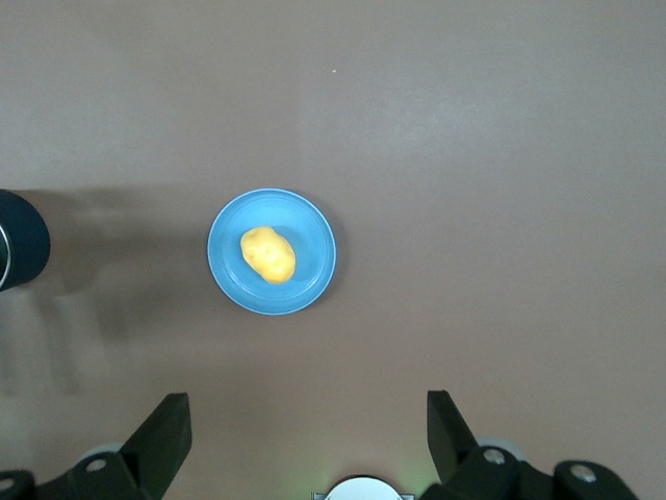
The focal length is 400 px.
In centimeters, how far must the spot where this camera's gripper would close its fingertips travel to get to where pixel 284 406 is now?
56.8

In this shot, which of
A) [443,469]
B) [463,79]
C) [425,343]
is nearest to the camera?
[443,469]

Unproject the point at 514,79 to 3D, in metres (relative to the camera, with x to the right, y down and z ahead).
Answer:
(0.255, -0.245, 0.569)

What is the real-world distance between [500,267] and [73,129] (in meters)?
0.69

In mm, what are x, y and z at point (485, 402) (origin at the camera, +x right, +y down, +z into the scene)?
(251, 253, 671)

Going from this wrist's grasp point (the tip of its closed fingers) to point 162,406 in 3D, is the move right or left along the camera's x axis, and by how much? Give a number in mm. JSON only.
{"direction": "left", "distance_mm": 48}

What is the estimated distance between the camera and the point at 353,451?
2.297 feet

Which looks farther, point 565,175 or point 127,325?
point 127,325

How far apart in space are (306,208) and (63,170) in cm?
38.6

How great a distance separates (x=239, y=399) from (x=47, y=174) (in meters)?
0.48

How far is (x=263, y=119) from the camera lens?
0.60 m

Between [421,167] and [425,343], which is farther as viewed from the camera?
[425,343]

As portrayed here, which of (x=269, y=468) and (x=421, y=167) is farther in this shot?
(x=269, y=468)

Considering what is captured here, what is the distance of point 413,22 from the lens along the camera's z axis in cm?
56.0

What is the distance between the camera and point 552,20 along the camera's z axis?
1.809 ft

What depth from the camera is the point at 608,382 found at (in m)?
0.65

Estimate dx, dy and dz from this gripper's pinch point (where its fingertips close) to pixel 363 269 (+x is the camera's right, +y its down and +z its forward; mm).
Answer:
(55, -32, 470)

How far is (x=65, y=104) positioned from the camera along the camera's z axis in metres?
0.60

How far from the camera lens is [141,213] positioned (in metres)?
0.63

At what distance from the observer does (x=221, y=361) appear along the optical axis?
0.68 m

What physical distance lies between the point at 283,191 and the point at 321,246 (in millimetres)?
100

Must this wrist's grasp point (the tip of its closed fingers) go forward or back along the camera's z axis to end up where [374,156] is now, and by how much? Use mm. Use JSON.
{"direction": "forward", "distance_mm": 436}

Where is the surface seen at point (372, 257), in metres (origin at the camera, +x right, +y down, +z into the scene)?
(0.057, 0.010, 0.630)

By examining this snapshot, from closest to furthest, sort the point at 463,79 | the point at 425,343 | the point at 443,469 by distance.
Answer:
the point at 443,469
the point at 463,79
the point at 425,343

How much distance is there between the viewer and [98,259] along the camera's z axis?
0.65 m

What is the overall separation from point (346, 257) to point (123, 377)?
0.44 m

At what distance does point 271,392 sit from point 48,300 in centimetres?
40.3
